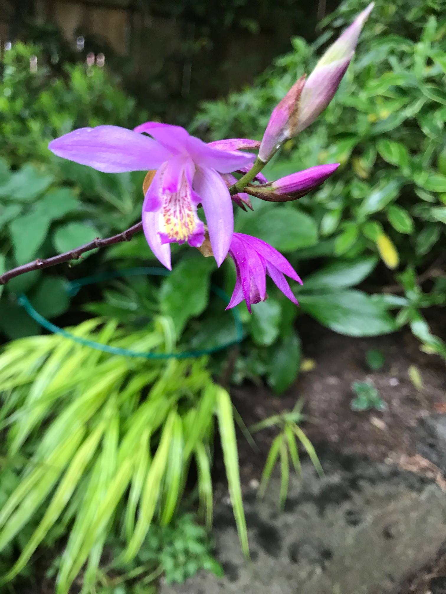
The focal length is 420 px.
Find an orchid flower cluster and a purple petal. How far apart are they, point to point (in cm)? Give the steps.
Orchid flower cluster: pixel (215, 176), depth ≈ 10.1 cm
Purple petal: pixel (110, 150), depth ≈ 9.7 cm
Offset across the image ≈ 2.4 cm
Depth offset = 10.1 - 9.7 = 0.4 cm
Straight-line distance = √(offset across the image² + depth offset²) = √(2.4² + 0.4²) = 2.4 cm
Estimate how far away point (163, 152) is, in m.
0.098
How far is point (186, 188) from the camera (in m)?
0.102
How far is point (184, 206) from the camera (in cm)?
10.2
